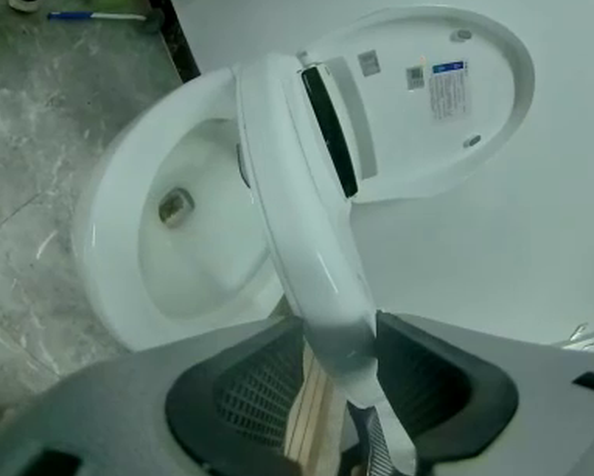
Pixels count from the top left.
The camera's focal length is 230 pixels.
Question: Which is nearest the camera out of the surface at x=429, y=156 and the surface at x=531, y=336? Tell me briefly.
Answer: I'd say the surface at x=429, y=156.

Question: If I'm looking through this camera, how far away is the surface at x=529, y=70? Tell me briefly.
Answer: The depth is 29.0 cm.

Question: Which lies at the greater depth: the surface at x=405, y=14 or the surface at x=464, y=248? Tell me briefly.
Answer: The surface at x=464, y=248, it's more distant.

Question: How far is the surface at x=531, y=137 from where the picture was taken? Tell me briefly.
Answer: Around 40.8 cm.

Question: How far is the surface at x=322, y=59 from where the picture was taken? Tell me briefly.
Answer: Close to 38.1 cm.

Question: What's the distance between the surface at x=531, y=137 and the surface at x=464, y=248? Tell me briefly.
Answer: Around 46.5 cm, point to point.

